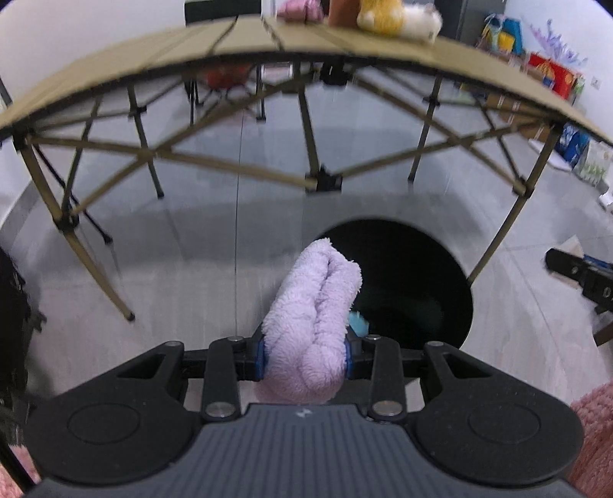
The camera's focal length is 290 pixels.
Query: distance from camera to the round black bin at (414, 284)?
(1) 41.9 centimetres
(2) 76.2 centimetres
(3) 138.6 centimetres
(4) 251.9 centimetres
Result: 1
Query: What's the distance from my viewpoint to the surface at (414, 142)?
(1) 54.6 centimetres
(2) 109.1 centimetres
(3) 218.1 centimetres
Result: 2
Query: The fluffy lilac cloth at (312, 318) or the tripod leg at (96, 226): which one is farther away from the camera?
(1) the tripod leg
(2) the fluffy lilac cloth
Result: 1
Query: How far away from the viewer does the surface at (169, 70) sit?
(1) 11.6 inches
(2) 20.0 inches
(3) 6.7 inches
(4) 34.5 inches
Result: 3
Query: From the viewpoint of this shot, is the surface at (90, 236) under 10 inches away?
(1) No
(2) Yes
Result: 1
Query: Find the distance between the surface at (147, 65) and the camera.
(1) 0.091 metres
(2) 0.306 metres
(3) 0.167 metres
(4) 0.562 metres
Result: 3
